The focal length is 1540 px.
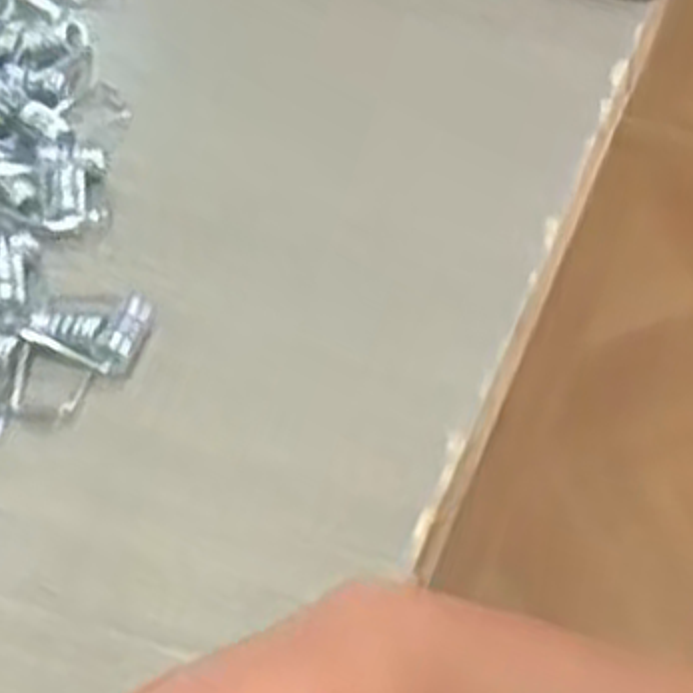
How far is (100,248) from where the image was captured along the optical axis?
319 millimetres

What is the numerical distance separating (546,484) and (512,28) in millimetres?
775

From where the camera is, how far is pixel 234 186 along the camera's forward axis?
13.10 inches

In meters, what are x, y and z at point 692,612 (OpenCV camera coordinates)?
(0.238, 0.183, 1.061)

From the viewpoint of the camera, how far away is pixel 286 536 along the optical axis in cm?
27.1

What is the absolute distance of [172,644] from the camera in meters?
0.258

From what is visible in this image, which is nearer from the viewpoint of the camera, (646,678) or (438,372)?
(646,678)

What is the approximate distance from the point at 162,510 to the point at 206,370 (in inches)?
1.31

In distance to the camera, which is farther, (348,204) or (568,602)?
(568,602)

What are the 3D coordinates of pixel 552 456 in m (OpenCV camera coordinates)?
(0.151, 0.081, 1.131)

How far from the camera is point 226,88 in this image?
1.146 feet

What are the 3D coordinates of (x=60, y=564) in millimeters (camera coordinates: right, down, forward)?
(-49, 37, 270)

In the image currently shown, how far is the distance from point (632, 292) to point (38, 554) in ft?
3.314

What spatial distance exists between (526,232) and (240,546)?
3.64 inches

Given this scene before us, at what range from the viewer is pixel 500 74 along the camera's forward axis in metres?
0.349

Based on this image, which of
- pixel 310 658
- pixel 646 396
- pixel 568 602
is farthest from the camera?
pixel 646 396

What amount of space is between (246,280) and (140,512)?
2.37 inches

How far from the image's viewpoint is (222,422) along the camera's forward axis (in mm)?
288

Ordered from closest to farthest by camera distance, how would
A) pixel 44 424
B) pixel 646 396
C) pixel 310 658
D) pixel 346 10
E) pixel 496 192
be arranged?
pixel 310 658
pixel 44 424
pixel 496 192
pixel 346 10
pixel 646 396

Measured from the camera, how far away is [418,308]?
11.98 inches

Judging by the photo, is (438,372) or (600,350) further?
(600,350)

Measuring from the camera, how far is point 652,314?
4.035 ft

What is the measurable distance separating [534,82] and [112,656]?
0.535 feet
